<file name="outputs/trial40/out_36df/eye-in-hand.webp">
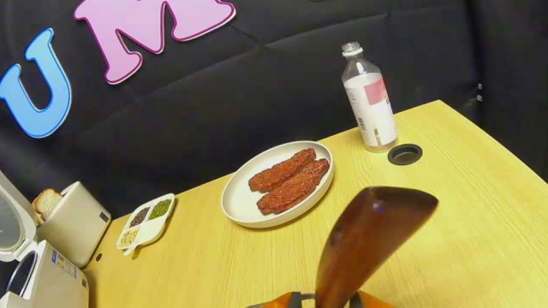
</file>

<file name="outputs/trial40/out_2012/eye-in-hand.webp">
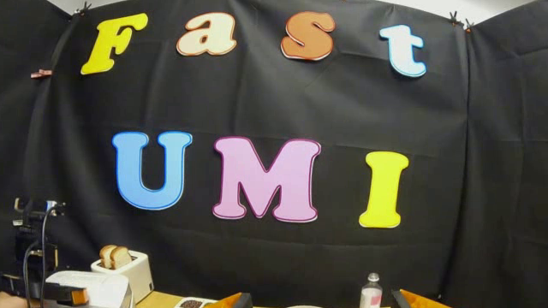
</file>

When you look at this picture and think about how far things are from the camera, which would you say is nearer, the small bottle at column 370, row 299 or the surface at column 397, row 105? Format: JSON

{"result": "small bottle at column 370, row 299"}

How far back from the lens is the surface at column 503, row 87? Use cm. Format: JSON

{"result_cm": 71}

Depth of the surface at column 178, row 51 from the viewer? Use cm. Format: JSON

{"result_cm": 96}

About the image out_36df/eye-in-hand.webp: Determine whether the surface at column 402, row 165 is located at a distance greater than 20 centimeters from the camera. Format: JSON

{"result": true}

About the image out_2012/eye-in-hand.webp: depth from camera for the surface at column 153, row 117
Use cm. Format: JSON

{"result_cm": 94}

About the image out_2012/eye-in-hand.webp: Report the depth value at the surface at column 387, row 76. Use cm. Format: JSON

{"result_cm": 91}

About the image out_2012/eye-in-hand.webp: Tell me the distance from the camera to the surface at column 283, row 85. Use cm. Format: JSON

{"result_cm": 93}

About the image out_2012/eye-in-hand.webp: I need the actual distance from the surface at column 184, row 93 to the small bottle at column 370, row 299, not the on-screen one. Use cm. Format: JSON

{"result_cm": 97}

